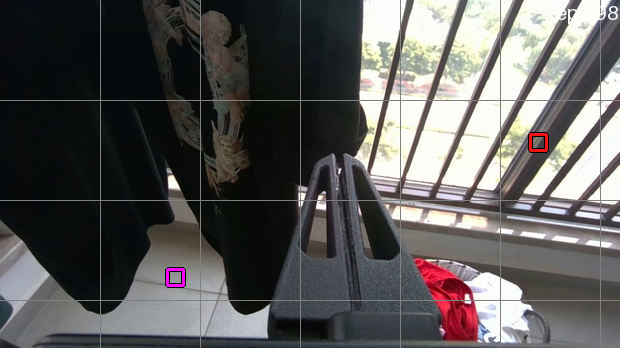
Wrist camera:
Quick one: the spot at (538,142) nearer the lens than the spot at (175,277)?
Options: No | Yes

Yes

